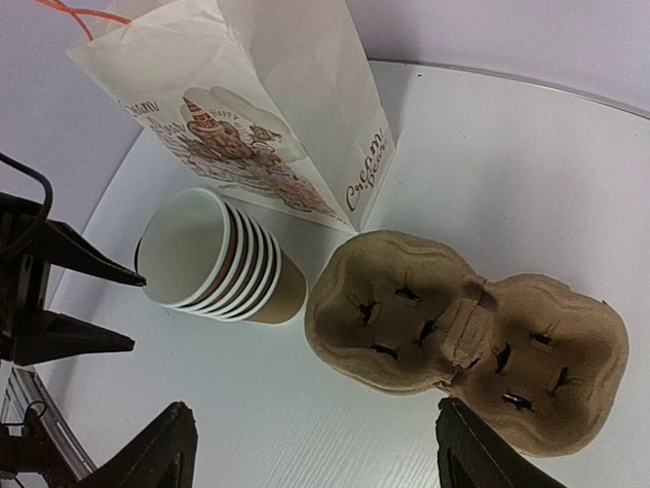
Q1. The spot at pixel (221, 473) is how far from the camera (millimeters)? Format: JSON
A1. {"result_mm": 310}

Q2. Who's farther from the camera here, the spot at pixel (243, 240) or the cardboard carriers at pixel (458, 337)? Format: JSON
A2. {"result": "spot at pixel (243, 240)"}

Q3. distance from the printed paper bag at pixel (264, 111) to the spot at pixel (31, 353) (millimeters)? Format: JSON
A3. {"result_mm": 205}

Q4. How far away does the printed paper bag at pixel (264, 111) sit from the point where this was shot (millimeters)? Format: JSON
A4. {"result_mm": 210}

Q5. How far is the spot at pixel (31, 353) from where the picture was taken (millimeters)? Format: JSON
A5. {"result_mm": 145}

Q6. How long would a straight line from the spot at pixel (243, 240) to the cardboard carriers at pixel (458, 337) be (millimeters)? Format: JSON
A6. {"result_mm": 153}

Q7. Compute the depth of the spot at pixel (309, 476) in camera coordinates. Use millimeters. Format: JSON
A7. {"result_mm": 283}

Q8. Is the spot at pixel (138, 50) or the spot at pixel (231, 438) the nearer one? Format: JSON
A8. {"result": "spot at pixel (138, 50)"}

